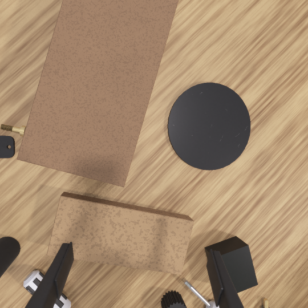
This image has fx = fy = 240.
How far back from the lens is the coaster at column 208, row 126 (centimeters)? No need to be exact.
28 centimeters or so.
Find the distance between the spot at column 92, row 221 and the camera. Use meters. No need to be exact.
It's roughly 0.24 meters from the lens.
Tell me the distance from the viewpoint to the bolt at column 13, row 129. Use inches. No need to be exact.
It's about 9 inches away.
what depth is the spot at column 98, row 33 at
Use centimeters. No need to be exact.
Somewhere near 22 centimeters.
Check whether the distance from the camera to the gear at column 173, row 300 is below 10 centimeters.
nope
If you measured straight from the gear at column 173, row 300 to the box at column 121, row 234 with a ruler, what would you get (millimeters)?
Straight line: 101 millimeters.
